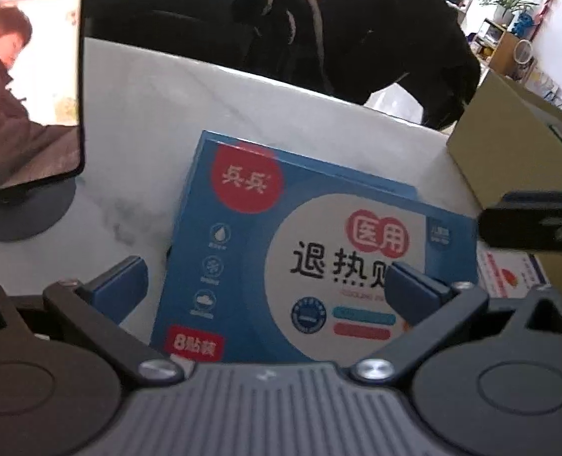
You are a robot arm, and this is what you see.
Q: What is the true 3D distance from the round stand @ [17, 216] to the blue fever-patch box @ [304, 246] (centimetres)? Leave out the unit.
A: 16.4
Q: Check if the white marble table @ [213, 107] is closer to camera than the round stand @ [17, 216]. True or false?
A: False
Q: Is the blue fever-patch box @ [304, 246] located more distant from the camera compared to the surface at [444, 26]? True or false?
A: False
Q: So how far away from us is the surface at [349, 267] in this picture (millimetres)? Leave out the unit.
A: 178
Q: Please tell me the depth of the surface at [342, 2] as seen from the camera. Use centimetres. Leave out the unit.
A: 74.6
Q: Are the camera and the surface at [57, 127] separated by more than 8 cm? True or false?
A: True
